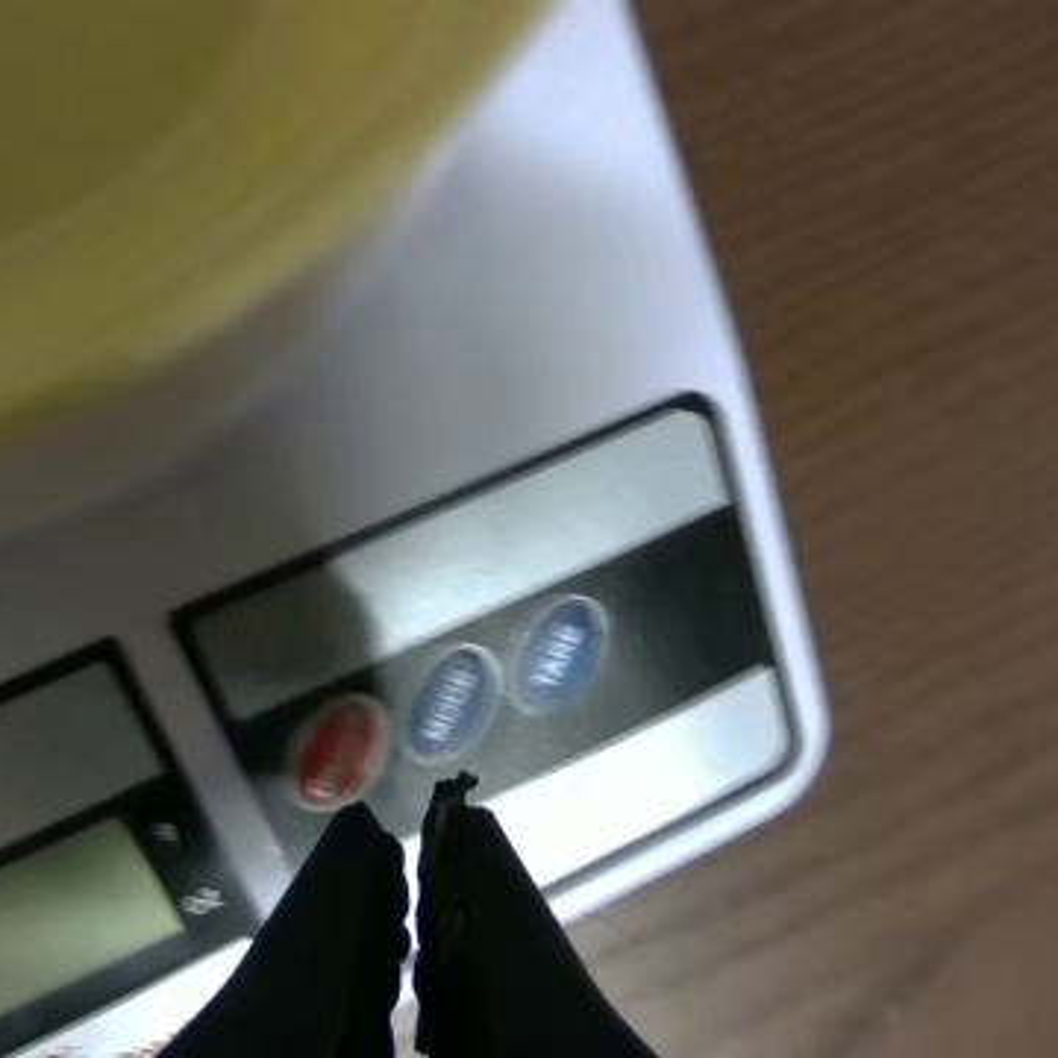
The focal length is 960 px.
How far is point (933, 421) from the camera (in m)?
0.15
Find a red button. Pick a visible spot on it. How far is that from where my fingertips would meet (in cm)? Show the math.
Where the fingertips would meet: at (410, 867), depth ≈ 9.5 cm
Red button: at (342, 739), depth ≈ 11.1 cm
Ahead = object depth − fingertip depth = 11.1 − 9.5 = 1.6 cm
Right of the fingertips ≈ -0.8 cm
Down from the fingertips ≈ -0.9 cm
Distance = √(ahead² + right² + down²) = √(1.6² + (-0.8)² + (-0.9)²) = 2.0 cm
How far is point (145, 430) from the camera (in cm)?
9.9
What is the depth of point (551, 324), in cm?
10.7
